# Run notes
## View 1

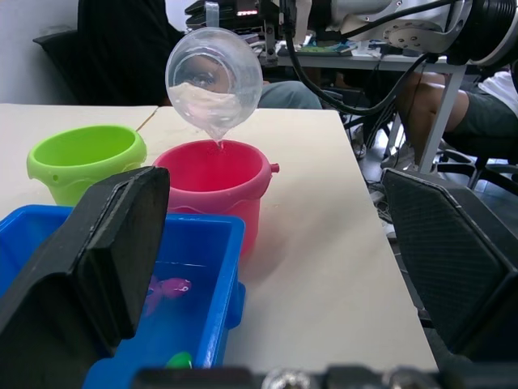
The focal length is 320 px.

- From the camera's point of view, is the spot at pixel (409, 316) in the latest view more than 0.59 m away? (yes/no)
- no
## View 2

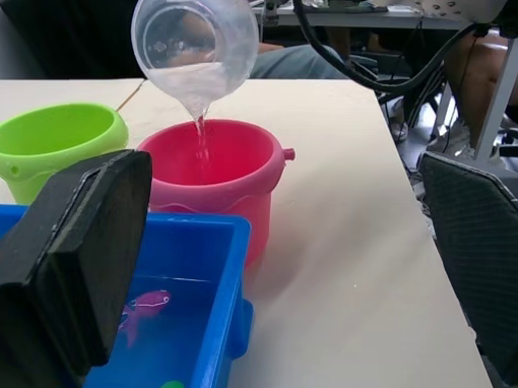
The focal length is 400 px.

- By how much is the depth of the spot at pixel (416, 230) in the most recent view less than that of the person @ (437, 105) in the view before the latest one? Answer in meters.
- 0.798 m
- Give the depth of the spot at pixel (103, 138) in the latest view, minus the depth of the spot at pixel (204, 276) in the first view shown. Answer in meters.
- 0.045 m
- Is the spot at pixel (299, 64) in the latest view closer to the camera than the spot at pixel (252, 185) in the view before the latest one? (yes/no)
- no
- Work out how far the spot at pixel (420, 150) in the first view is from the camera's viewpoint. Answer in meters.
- 1.277 m
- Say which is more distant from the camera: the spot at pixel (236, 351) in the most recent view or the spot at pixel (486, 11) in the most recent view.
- the spot at pixel (486, 11) in the most recent view
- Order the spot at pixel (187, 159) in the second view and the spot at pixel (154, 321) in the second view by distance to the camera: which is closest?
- the spot at pixel (154, 321) in the second view
